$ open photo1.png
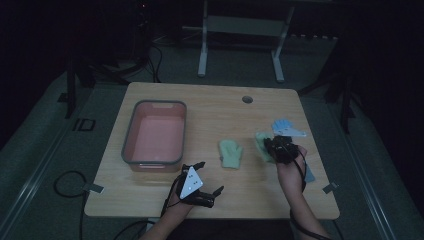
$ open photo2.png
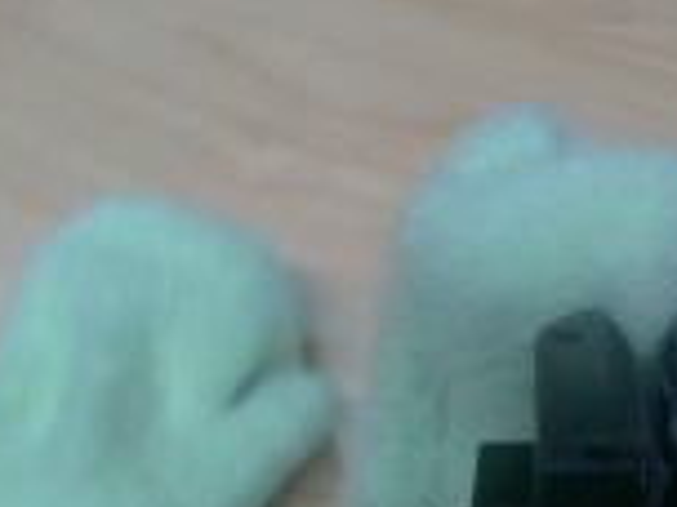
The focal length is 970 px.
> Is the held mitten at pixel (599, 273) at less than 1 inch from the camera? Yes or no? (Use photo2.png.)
No
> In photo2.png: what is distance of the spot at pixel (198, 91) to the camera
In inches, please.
11.8 inches
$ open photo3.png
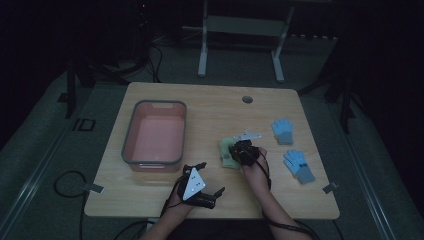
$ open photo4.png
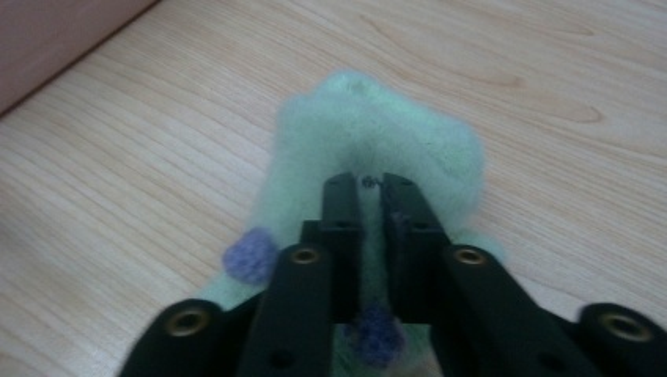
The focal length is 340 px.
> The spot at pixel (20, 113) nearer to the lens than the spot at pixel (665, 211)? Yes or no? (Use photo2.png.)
No
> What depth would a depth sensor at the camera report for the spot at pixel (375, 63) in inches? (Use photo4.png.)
7.3 inches
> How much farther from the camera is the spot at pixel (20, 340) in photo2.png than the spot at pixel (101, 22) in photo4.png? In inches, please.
1.8 inches
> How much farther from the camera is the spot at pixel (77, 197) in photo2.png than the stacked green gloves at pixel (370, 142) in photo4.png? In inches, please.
7.3 inches
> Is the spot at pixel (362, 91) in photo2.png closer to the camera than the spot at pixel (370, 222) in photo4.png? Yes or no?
No
